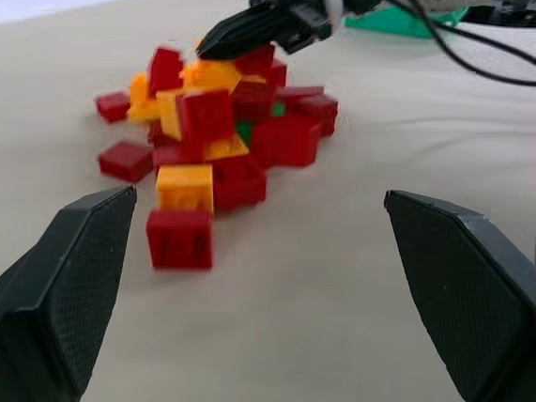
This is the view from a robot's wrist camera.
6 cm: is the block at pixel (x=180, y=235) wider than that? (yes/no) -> No
